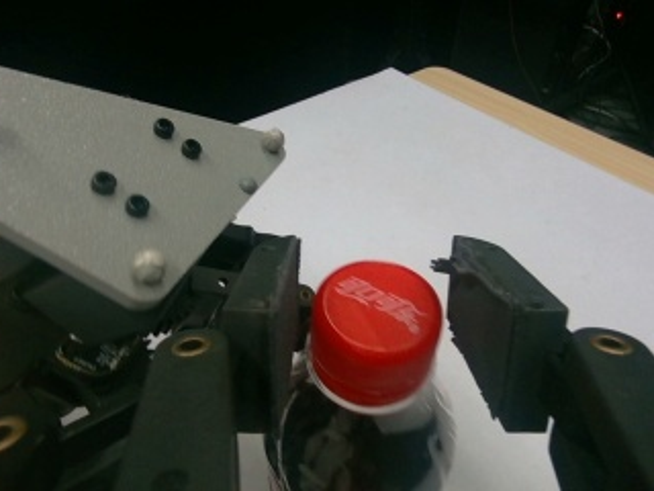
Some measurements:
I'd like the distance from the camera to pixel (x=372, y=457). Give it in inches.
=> 4.4in
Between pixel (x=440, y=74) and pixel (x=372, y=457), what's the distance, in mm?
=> 620mm
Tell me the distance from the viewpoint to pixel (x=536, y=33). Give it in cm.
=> 142.3cm
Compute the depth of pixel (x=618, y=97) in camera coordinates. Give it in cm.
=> 186.4cm
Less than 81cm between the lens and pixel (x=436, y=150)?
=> Yes
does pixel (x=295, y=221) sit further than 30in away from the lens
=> No
